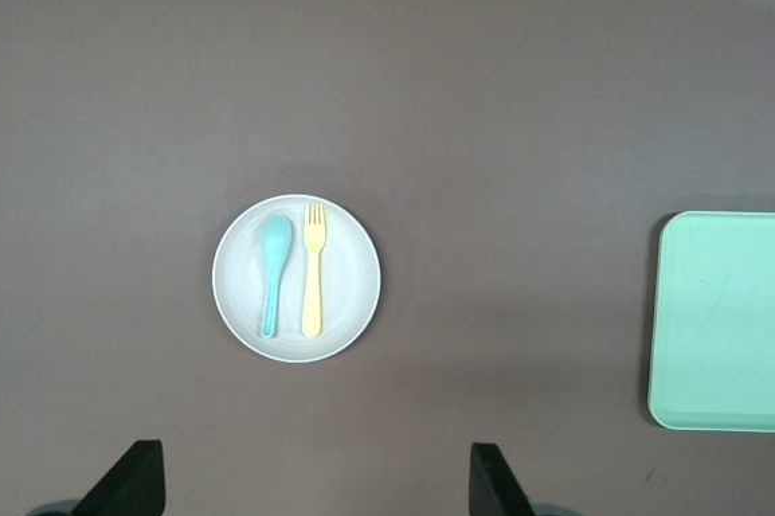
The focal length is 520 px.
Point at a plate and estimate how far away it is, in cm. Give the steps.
Pixel: (349, 266)
Opposite edges: (212, 278), (379, 278)
Apparent size = 379 − 212 = 167 px
True size ≈ 20.0 cm
Distance = focal length × true size / apparent size = 520 × 20.0 / 167 = 62.3 cm
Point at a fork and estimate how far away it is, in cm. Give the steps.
Pixel: (313, 219)
Opposite edges: (313, 336), (315, 205)
Apparent size = √((315 − 313)² + (336 − 205)²) = 131 px
True size ≈ 15.9 cm
Distance = focal length × true size / apparent size = 520 × 15.9 / 131 = 63.1 cm
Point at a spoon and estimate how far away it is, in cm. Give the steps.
Pixel: (278, 227)
Opposite edges: (265, 337), (279, 213)
Apparent size = √((279 − 265)² + (337 − 213)²) = 125 px
True size ≈ 15.1 cm
Distance = focal length × true size / apparent size = 520 × 15.1 / 125 = 62.8 cm
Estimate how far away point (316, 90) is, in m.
0.617
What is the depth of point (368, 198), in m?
0.626
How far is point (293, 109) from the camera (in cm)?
61.9
